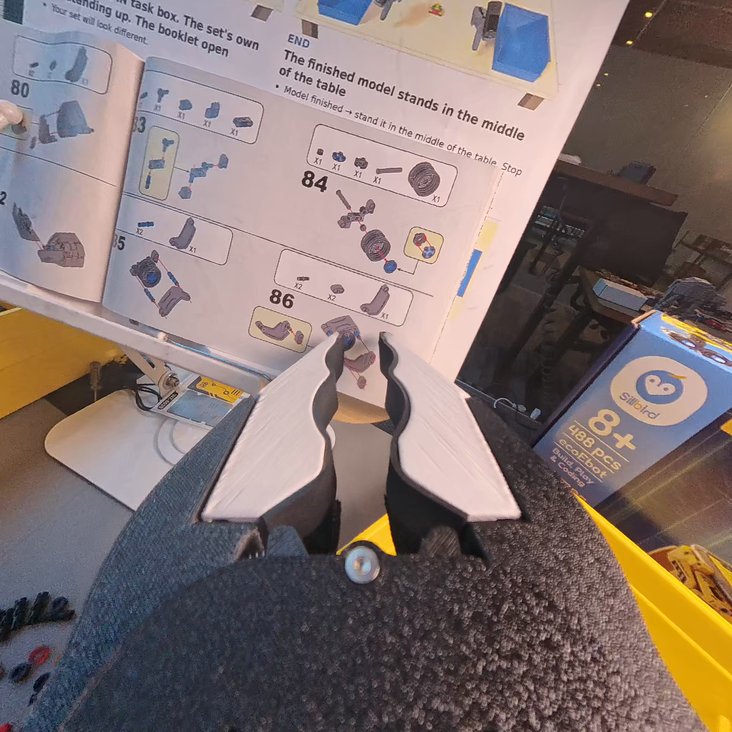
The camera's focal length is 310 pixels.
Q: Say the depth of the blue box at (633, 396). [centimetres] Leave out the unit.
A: 20.9
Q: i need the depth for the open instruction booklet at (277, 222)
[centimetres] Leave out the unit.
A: 15.4
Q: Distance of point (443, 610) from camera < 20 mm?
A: no
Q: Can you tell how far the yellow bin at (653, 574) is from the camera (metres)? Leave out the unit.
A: 0.202
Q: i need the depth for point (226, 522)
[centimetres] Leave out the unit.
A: 6.2
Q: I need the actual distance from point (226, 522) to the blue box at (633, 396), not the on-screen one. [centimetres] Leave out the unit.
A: 25.7
